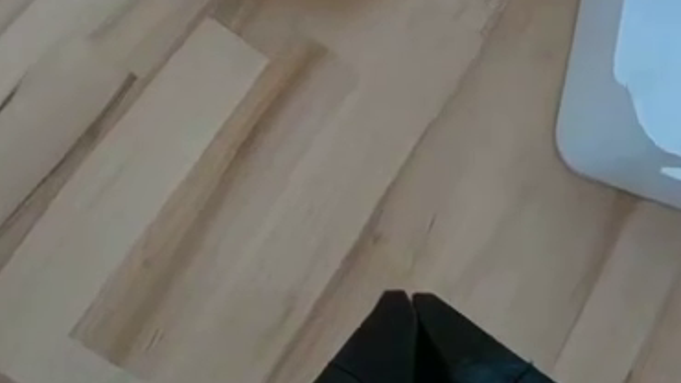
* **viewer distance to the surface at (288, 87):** 33.1 centimetres
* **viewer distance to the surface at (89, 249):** 29.5 centimetres
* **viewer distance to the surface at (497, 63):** 36.2 centimetres
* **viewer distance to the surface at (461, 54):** 35.7 centimetres
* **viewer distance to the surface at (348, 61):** 34.1 centimetres
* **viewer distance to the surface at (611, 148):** 31.5 centimetres
